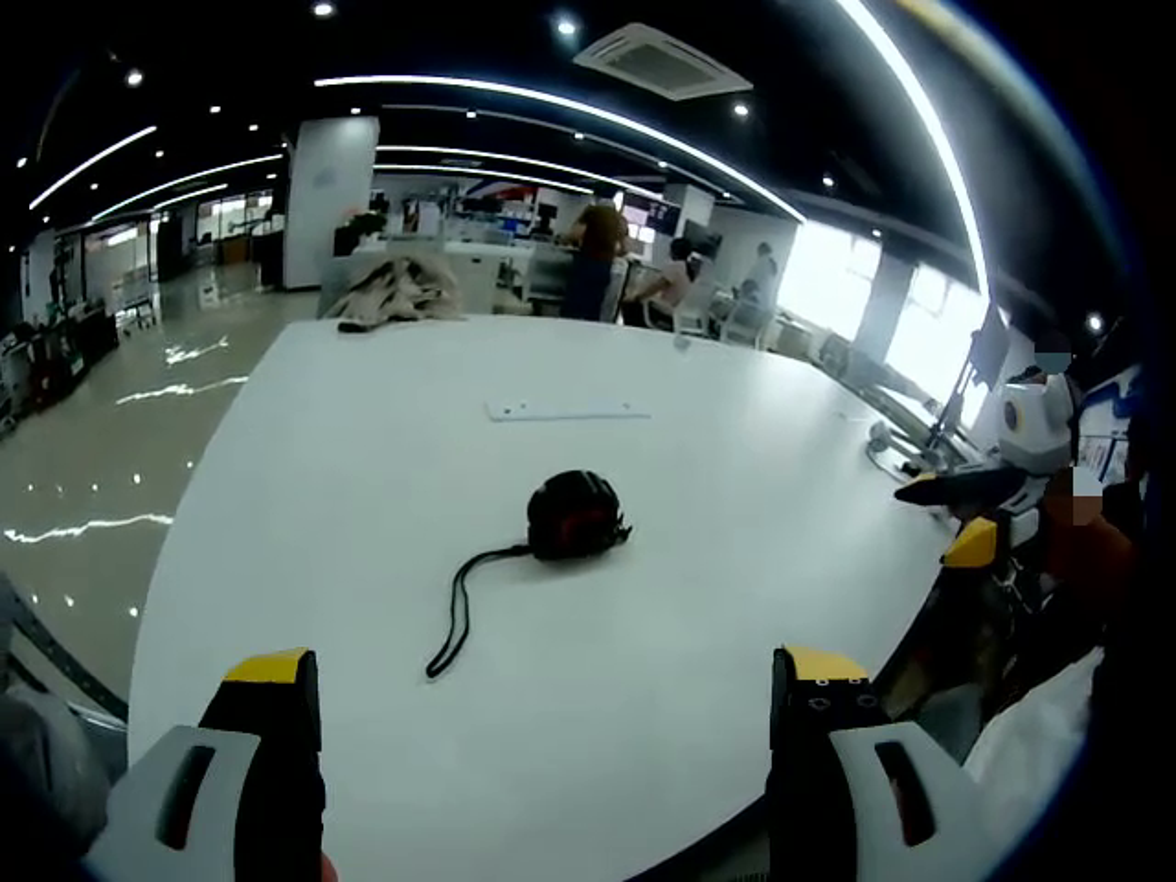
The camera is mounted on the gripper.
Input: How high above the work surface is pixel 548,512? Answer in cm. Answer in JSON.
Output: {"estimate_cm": 6.1}
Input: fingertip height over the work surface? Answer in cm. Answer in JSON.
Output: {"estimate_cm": 18.3}
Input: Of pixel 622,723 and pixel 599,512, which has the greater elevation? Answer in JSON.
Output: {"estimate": "pixel 599,512"}
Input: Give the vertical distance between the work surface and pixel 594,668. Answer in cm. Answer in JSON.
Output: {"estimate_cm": 0.0}
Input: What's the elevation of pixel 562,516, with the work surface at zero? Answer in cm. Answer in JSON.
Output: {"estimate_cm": 6.3}
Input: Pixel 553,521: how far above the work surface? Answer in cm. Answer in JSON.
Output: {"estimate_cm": 5.7}
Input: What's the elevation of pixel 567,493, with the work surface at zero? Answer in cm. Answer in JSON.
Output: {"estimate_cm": 7.8}
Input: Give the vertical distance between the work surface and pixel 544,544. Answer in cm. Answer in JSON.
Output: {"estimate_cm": 2.6}
